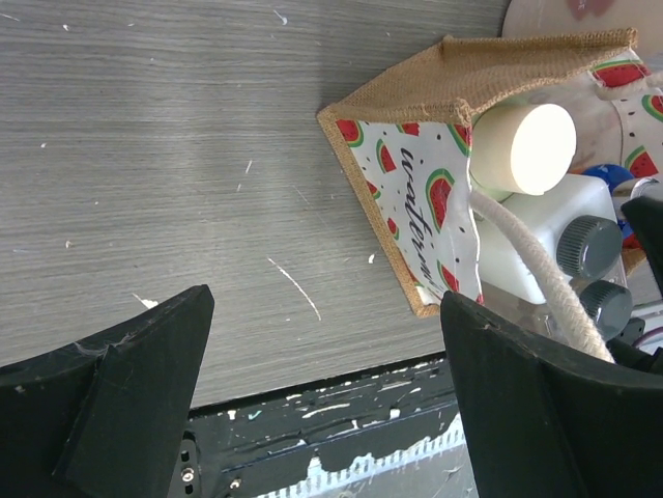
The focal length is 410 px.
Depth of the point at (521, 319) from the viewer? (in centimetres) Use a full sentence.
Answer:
From where the picture was taken, the point at (521, 319) is about 24.1 cm away.
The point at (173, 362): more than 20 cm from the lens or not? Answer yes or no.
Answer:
No.
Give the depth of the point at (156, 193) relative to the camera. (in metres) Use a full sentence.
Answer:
From where the picture was taken, the point at (156, 193) is about 0.288 m away.
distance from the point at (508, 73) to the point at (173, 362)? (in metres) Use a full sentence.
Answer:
The vector from the point at (508, 73) to the point at (173, 362) has a length of 0.222 m.
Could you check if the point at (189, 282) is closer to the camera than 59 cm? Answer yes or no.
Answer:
Yes.
